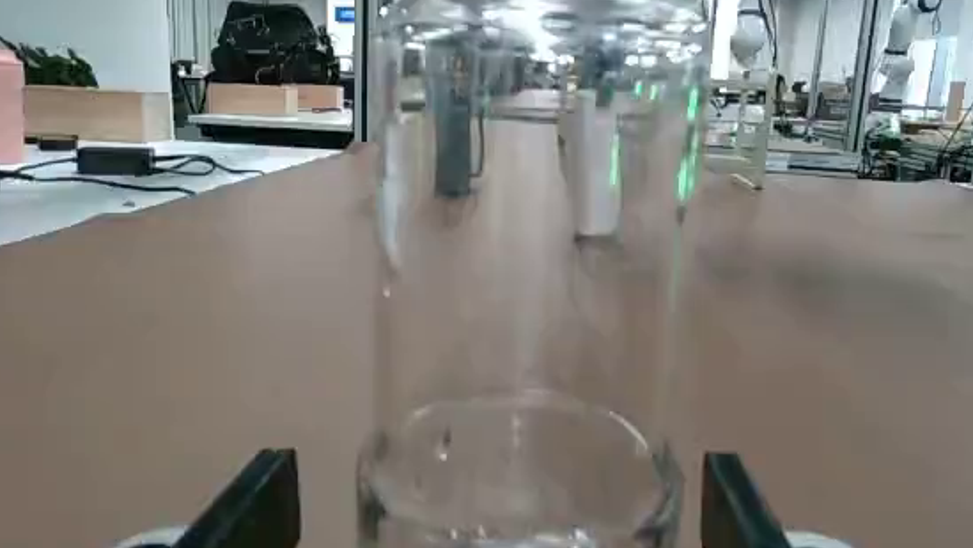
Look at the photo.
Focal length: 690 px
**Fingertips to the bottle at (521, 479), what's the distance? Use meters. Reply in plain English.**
Measured from the fingertips, the bottle at (521, 479) is 0.047 m away.

